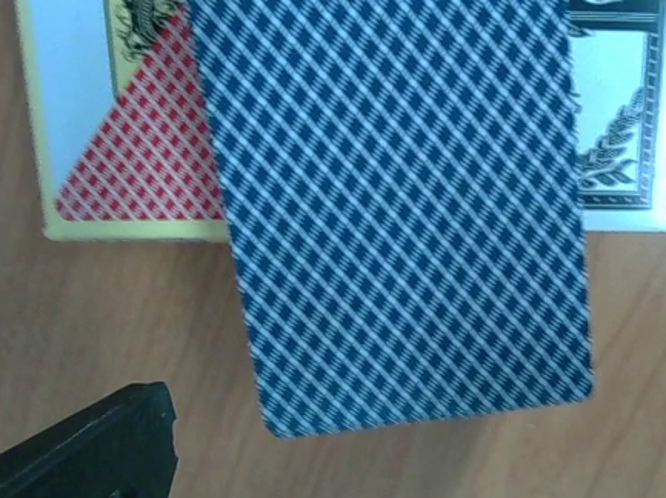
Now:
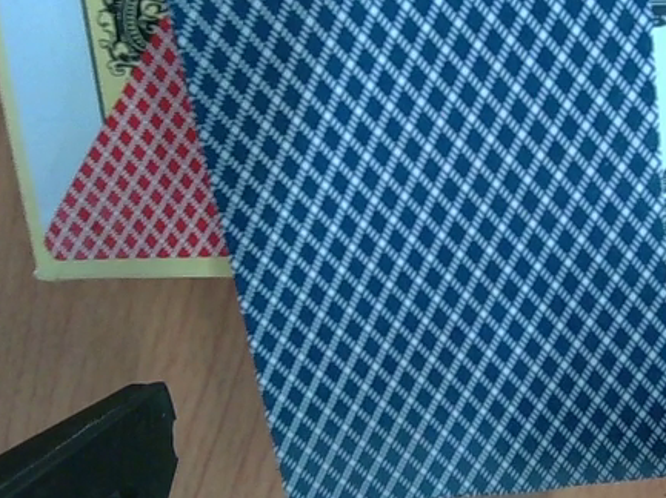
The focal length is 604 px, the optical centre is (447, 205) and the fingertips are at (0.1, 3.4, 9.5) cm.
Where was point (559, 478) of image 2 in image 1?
[495, 403]
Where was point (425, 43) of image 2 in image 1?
[393, 39]
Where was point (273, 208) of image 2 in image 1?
[265, 170]
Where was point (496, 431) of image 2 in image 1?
[443, 362]
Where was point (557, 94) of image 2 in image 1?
[496, 85]
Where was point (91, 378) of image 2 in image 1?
[81, 339]
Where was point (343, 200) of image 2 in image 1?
[324, 165]
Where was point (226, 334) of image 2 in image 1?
[208, 296]
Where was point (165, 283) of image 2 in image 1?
[158, 247]
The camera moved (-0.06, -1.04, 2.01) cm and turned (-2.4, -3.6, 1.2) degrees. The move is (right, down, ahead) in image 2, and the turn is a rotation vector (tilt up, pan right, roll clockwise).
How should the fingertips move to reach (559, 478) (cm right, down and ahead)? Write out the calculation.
Same point in image 1: (495, 403)
Lens distortion: small
With the camera's turn undone = (495, 403) rotated by (2.4, 3.6, -1.2) degrees = (536, 375)
Parallax in y = 375 - 478 = -103 px
Pixels from centre = 375 - 205 = 170 px
Depth = (focal length * move down - pixels from centre * move ahead) / parallax = (604 * (-1.04) - 170 * 2.01) / (-103) = (-628.16 - 341.7) / (-103) = -969.86 / (-103) = 9.4 cm
Right of the camera = (x - centre x) * depth / focal length = (559 - 447) * 9.4 / 604 = 1.7 cm
Down from the camera = (y - centre y) * depth / focal length = (478 - 205) * 9.4 / 604 = 4.2 cm
Offset = (right, down, depth) - fingertips = (1.7, 4.2, 9.4) - (0.1, 3.4, 9.5) = (1.6, 0.8, -0.1) cm
Would the fingertips close on that exact spot? yes
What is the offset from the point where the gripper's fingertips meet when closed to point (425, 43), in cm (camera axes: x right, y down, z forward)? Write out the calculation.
Same point in image 1: (393, 39)
Lens distortion: small
With the camera's turn undone = (393, 39) rotated by (2.4, 3.6, -1.2) degrees = (427, 13)
Parallax in y = 13 - 43 = -30 px
Pixels from centre = 13 - 205 = -192 px
Depth = (focal length * move down - pixels from centre * move ahead) / parallax = (604 * (-1.04) - (-192) * 2.01) / (-30) = (-628.16 - (-385.92)) / (-30) = -242.24 / (-30) = 8.1 cm
Right of the camera = (x - centre x) * depth / focal length = (425 - 447) * 8.1 / 604 = -0.3 cm
Down from the camera = (y - centre y) * depth / focal length = (43 - 205) * 8.1 / 604 = -2.2 cm
Offset = (right, down, depth) - fingertips = (-0.3, -2.2, 8.1) - (0.1, 3.4, 9.5) = (-0.4, -5.6, -1.4) cm
Would the fingertips close on that exact spot? no
